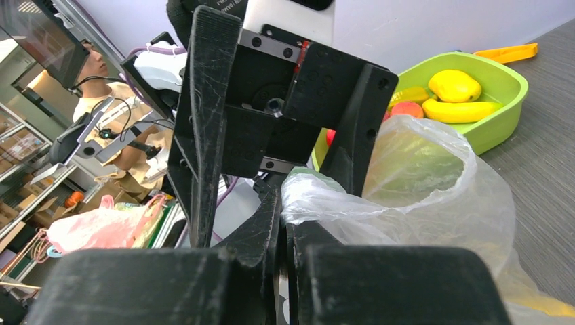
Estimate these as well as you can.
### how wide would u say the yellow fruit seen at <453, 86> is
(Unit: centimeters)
The yellow fruit seen at <453, 86>: about 10.2 cm.

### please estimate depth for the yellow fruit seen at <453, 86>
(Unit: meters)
I'd estimate 0.560 m.

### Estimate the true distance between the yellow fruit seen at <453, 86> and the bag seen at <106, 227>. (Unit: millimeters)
About 1292 mm, straight-line.

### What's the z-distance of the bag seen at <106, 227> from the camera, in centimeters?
Close to 118.1 cm.

